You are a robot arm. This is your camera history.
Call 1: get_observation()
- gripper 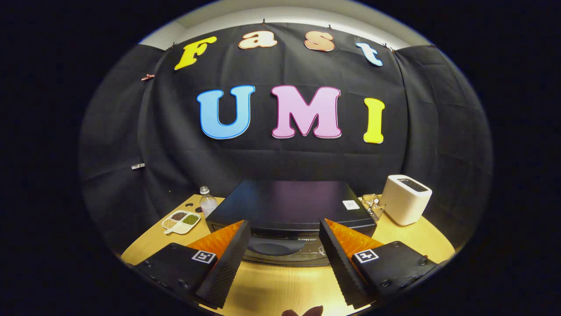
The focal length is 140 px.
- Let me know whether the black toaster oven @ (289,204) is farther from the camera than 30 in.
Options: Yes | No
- No
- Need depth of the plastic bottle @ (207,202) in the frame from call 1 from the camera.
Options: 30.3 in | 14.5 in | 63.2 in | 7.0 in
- 14.5 in
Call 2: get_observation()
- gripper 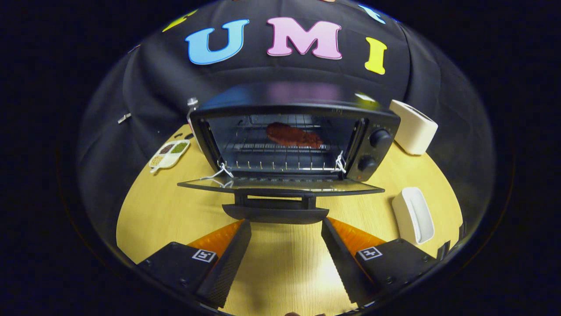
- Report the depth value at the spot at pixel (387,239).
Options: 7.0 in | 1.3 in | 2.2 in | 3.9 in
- 7.0 in
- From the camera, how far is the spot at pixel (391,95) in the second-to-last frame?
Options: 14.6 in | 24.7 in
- 24.7 in
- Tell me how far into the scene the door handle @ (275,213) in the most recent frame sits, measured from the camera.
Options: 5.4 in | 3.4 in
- 5.4 in
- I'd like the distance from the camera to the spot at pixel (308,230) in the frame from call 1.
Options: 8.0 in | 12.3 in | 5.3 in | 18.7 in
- 8.0 in
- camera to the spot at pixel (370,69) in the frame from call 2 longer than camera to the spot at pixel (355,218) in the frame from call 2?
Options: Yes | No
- Yes
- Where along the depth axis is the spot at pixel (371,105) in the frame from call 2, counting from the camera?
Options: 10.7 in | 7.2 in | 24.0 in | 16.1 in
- 7.2 in
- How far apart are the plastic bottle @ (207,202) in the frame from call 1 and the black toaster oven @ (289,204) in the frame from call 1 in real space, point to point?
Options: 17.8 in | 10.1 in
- 10.1 in
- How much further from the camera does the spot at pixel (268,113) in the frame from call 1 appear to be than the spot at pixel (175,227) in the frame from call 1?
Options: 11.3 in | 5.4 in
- 11.3 in
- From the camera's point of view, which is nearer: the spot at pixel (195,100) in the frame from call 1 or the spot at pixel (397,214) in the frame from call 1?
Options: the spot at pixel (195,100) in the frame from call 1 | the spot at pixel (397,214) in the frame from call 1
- the spot at pixel (397,214) in the frame from call 1
